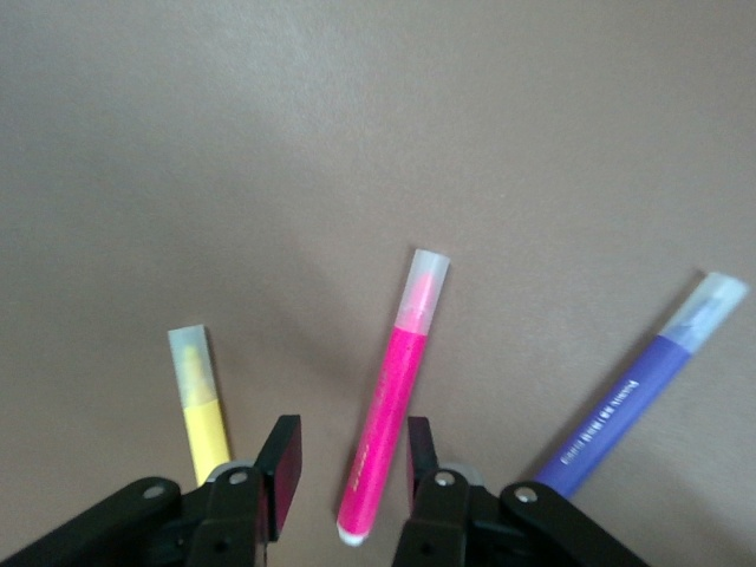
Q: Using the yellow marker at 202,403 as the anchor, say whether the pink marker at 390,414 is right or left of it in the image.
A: right
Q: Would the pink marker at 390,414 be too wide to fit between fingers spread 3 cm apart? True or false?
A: false
